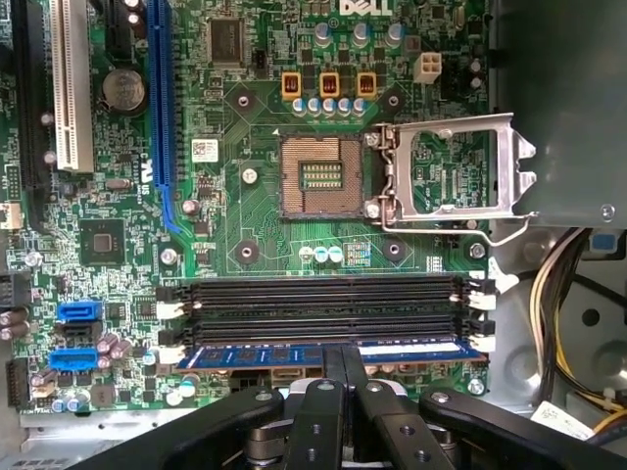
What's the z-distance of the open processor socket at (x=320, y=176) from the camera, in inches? The camera is 7.7 inches from the open processor socket at (x=320, y=176).
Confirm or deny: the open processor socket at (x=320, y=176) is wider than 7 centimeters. no
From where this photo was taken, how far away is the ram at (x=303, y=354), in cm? It's roughly 18.1 centimeters from the lens.
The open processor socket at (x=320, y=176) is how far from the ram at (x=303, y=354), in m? Just about 0.087 meters.
